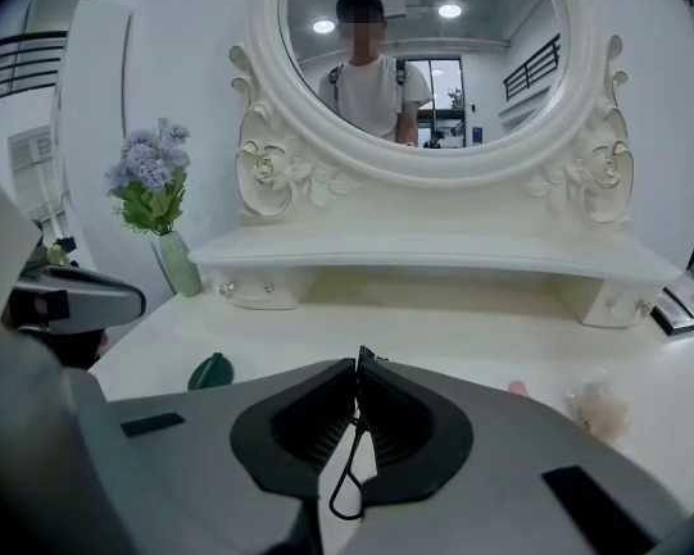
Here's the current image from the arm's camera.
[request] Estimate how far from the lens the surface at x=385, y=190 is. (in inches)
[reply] Roughly 9.7 in.
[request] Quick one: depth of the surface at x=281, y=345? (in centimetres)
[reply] Roughly 21.4 cm.
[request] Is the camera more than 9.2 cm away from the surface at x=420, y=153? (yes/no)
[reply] Yes.
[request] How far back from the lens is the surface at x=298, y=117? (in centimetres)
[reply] Roughly 21.4 cm.
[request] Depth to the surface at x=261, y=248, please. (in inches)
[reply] Roughly 9.2 in.
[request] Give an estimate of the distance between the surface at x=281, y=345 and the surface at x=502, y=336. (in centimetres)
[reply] Roughly 24.7 cm.
